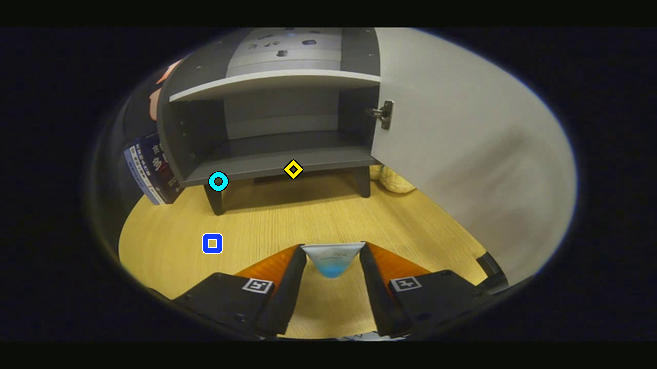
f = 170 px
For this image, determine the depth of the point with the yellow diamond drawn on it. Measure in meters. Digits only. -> 0.290
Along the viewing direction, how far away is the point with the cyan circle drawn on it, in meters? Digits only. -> 0.250
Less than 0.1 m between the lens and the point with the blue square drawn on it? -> no
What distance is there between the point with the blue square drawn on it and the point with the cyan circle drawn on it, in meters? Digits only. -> 0.128
